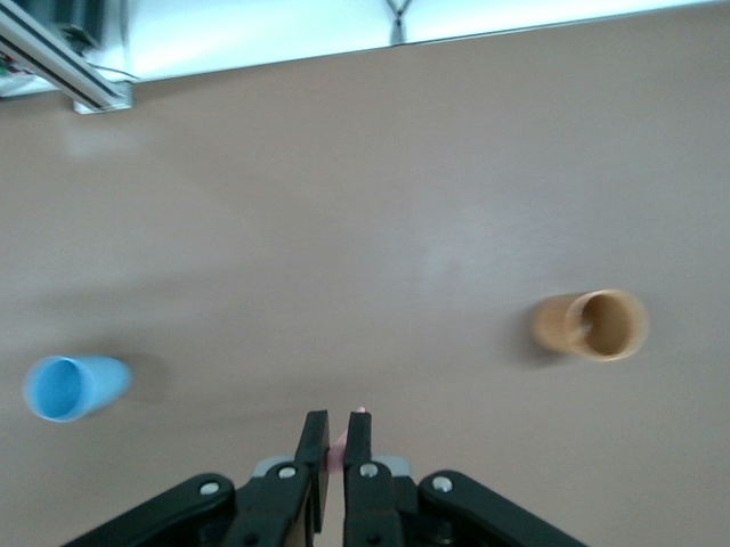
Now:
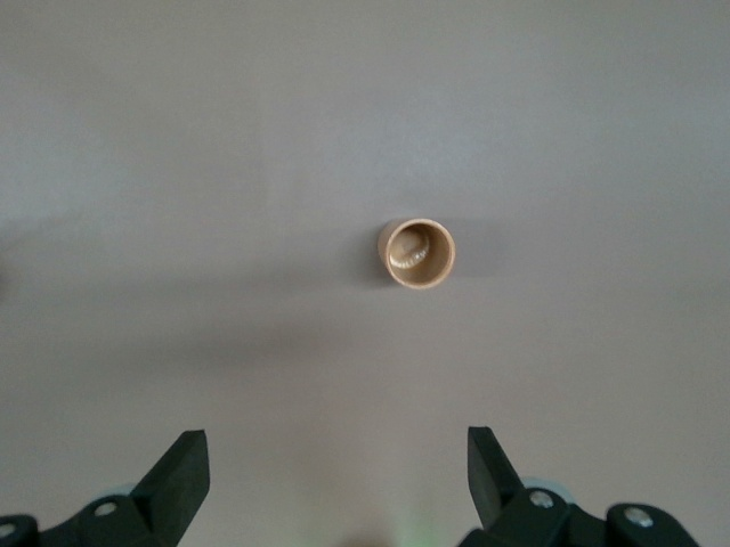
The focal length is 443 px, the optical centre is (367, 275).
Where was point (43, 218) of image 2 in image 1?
[207, 313]
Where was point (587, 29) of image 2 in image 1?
[709, 111]
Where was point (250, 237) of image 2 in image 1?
[401, 322]
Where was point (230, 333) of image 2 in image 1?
[382, 422]
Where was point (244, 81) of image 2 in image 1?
[394, 180]
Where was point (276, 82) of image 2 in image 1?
[423, 179]
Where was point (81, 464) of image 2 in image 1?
out of view
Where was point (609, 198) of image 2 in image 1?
out of view
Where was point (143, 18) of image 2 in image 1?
[305, 135]
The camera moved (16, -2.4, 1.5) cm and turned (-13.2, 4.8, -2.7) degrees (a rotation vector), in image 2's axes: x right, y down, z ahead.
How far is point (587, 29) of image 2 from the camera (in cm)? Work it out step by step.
In image 1: (709, 111)
Lens distortion: small
Without the rotation = (709, 111) rotated by (13.2, -4.8, 2.7) degrees = (697, 14)
Parallax in x = 697 - 587 = 110 px
Pixels from centre = 697 - 367 = 330 px
Depth = (focal length · move right - pixels from centre · move ahead) / parallax = (443 · 16 - 330 · 1.5) / 110 = (7088 - 495) / 110 = 6593 / 110 = 59.9 cm
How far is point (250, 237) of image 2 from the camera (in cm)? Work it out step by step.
In image 1: (401, 322)
Lens distortion: small
Without the rotation = (401, 322) rotated by (13.2, -4.8, 2.7) degrees = (364, 220)
Parallax in x = 364 - 250 = 114 px
Pixels from centre = 364 - 367 = -3 px
Depth = (focal length · move right - pixels from centre · move ahead) / parallax = (443 · 16 - (-3) · 1.5) / 114 = (7088 - (-4.5)) / 114 = 7092.5 / 114 = 62.2 cm
